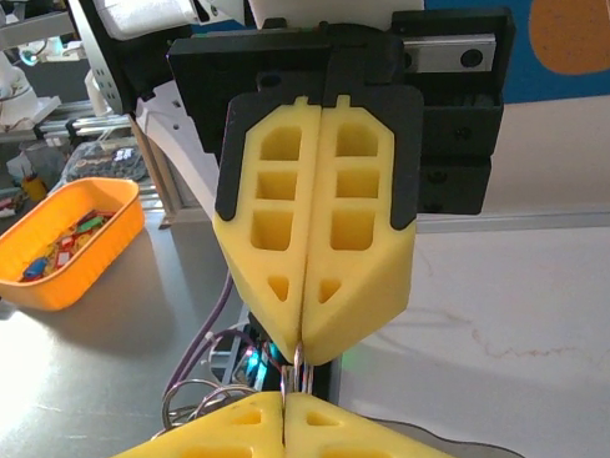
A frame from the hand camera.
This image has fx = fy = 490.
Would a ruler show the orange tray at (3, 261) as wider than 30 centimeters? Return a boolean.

false

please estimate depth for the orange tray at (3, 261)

70.7 centimeters

